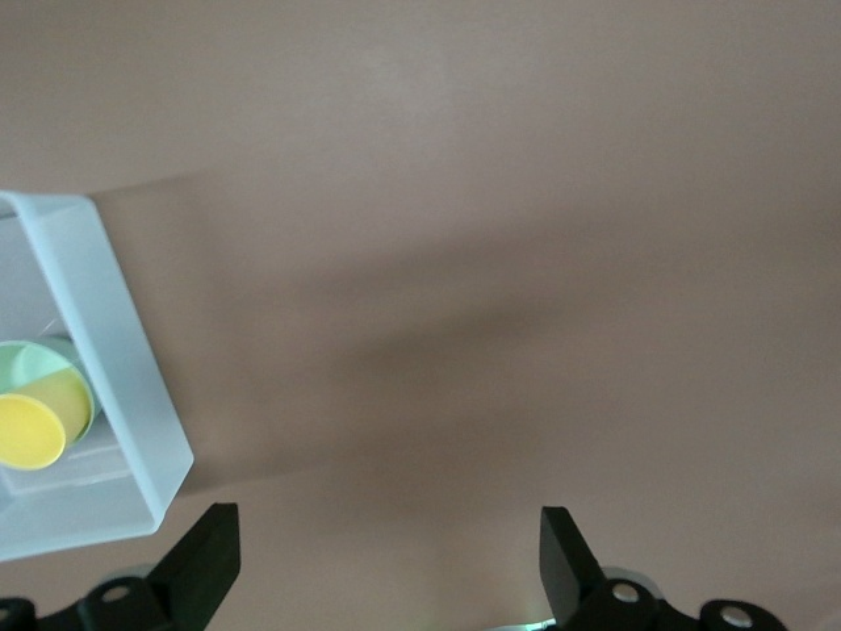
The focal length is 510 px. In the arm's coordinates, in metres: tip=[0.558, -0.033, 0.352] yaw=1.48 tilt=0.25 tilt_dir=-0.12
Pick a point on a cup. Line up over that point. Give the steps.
Cup: at (32, 427)
Spot straight below the gripper: (416, 262)
Offset right in the image: about -0.344 m
Offset up in the image: about -0.119 m
Image right, in the arm's axes = (cos(yaw), sin(yaw)) = (cos(1.48), sin(1.48)) = (0.091, 0.996)
Image up, in the arm's axes = (-sin(yaw), cos(yaw)) = (-0.996, 0.091)
Move = offset right * image right + offset up * image up = -0.344 * (0.091, 0.996) + (-0.119) * (-0.996, 0.091) = (0.087, -0.353) m
Target = tip + move = (0.558, -0.033) + (0.087, -0.353) = (0.645, -0.386) m
Length of the move = sqrt(0.087^2 + (-0.353)^2) = 0.364 m
Lined up to begin with (within 0.02 m)? 0.364 >= 0.02, so no
